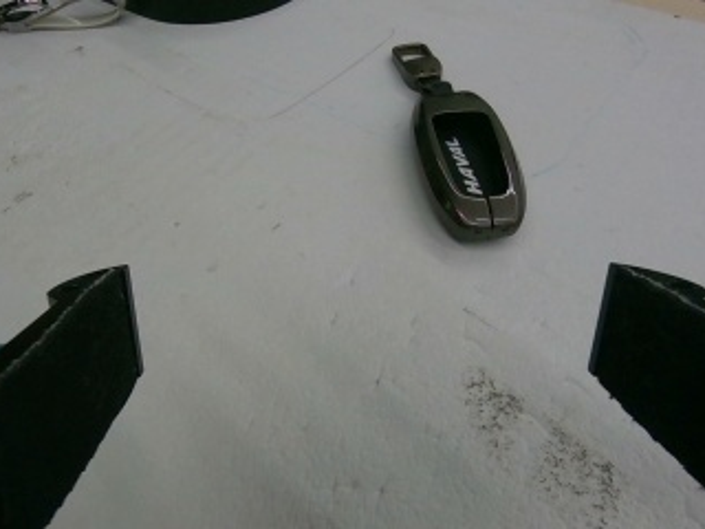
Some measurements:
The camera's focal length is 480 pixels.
[request] nearer the camera? point (606, 54) or point (441, 98)
[reply] Point (441, 98)
[request] How much distance separates the camera from point (95, 358), in meters?
[reply] 0.074 metres
[request] Depth estimate for point (122, 250), please. I need it in meters.
[reply] 0.194 metres
